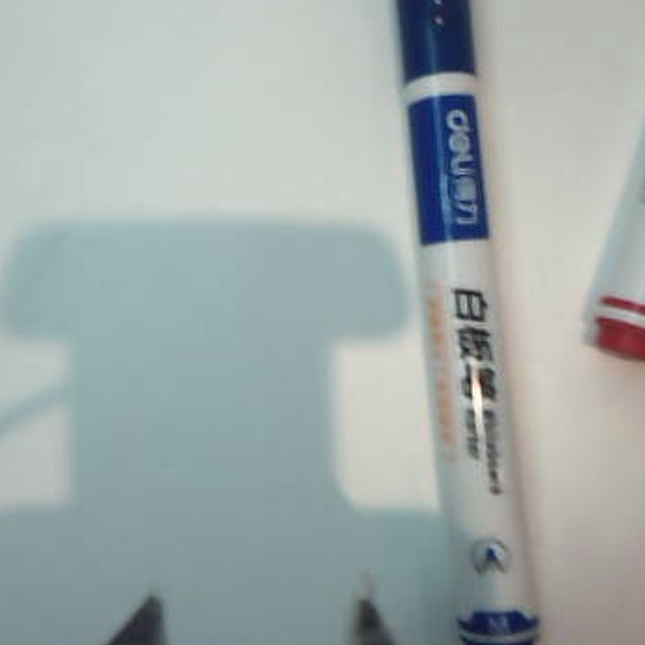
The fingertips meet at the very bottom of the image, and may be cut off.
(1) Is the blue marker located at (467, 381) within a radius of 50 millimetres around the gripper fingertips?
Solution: no
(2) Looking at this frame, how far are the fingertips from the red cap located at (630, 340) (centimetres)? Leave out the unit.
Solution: 9.8
